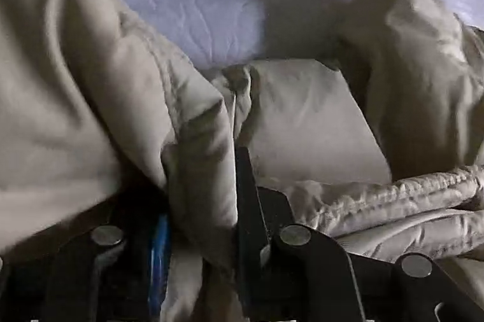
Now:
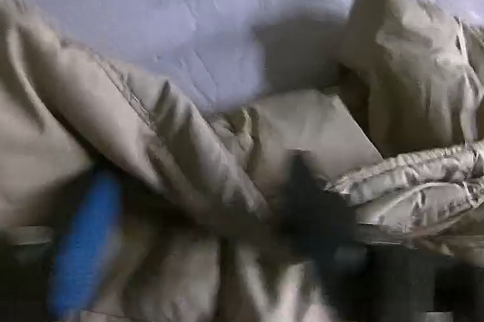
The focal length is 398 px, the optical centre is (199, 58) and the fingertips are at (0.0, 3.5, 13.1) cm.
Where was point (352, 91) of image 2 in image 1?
[352, 68]
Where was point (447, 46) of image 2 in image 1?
[451, 39]
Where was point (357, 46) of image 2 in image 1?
[363, 23]
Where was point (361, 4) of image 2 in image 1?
out of view
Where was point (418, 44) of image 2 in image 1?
[425, 32]
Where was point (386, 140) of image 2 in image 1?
[382, 123]
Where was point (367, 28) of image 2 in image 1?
[376, 8]
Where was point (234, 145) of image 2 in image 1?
[234, 105]
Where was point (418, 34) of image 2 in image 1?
[426, 22]
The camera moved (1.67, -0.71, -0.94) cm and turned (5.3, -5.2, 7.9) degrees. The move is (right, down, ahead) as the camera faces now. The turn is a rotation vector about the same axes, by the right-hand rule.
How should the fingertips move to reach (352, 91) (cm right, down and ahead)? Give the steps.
Same point in image 1: (352, 68)
Lens distortion: small
Corrected for the turn = (352, 68) rotated by (-5.3, 5.2, -7.9) degrees = (398, 81)
Parallax in x = 398 − 352 = 46 px
Pixels from centre = 398 − 199 = 199 px
Depth = (focal length × move right − pixels from centre × move ahead) ÷ parallax = (398 × 1.67 − 199 × (-0.94)) ÷ 46 = (664.66 − (-187.06)) ÷ 46 = 851.72 ÷ 46 = 18.5 cm
Right of the camera ≈ 7.5 cm
Down from the camera ≈ 1.6 cm
Offset = (right, down, depth) − fingertips = (7.5, 1.6, 18.5) − (0.0, 3.5, 13.1) = (7.5, -1.9, 5.4) cm
Would closing now pinch that exact spot? no
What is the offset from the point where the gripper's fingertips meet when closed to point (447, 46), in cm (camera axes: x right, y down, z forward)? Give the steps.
Same point in image 1: (451, 39)
Lens distortion: noticeable, but triangulation still works here
Corrected for the turn = (451, 39) rotated by (-5.3, 5.2, -7.9) degrees = (501, 37)
Parallax in x = 501 − 447 = 54 px
Pixels from centre = 501 − 199 = 302 px
Depth = (focal length × move right − pixels from centre × move ahead) ÷ parallax = (398 × 1.67 − 302 × (-0.94)) ÷ 54 = (664.66 − (-283.88)) ÷ 54 = 948.54 ÷ 54 = 17.6 cm
Right of the camera ≈ 12.8 cm
Down from the camera ≈ -0.6 cm
Offset = (right, down, depth) − fingertips = (12.8, -0.6, 17.6) − (0.0, 3.5, 13.1) = (12.8, -4.1, 4.5) cm
Would closing now pinch that exact spot? no
